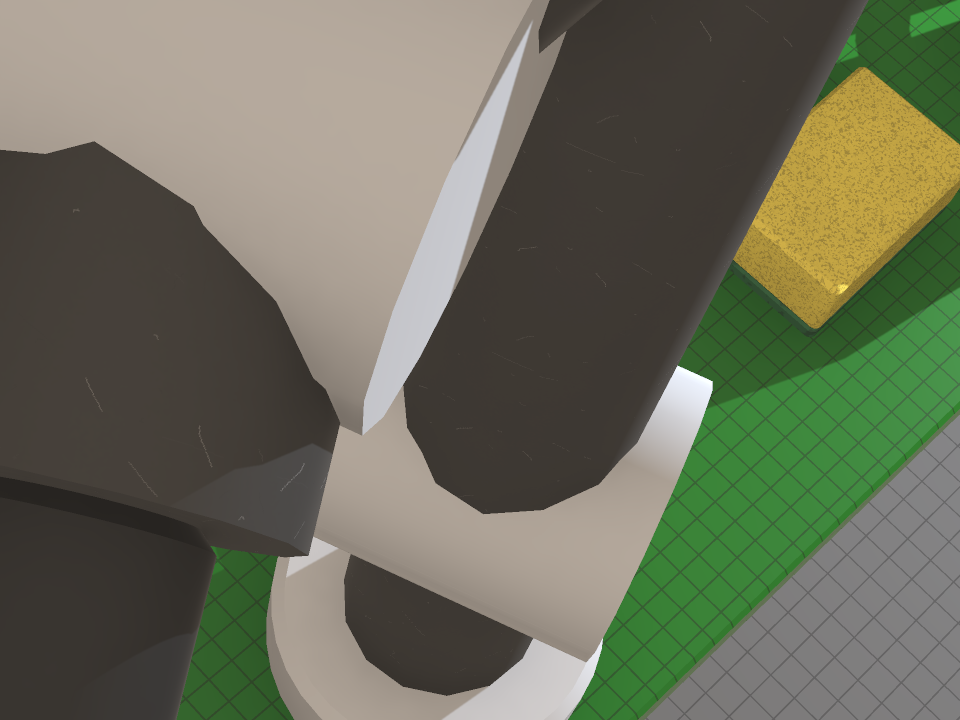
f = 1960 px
Judging by eye, the sponge located at x=846, y=201 is 29.3 in from the camera.
In camera coordinates, the spot at x=540, y=210 has a depth of 15.5 in.
The scene depth at the spot at x=499, y=523 is 19.9 in.
